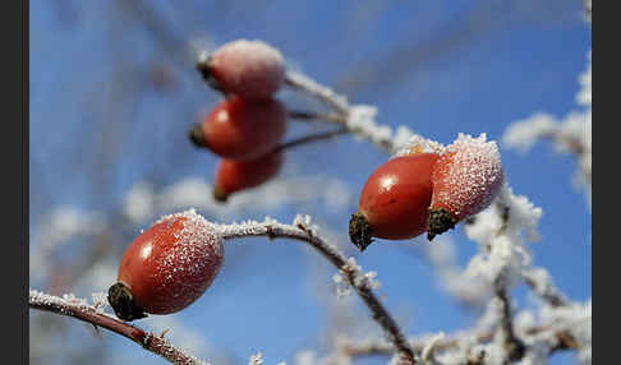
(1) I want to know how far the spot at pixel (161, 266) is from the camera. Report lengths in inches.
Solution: Around 5.4 in.
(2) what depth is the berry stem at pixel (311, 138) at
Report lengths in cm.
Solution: Around 20.9 cm.
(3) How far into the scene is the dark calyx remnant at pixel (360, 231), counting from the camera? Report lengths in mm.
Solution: Around 145 mm.
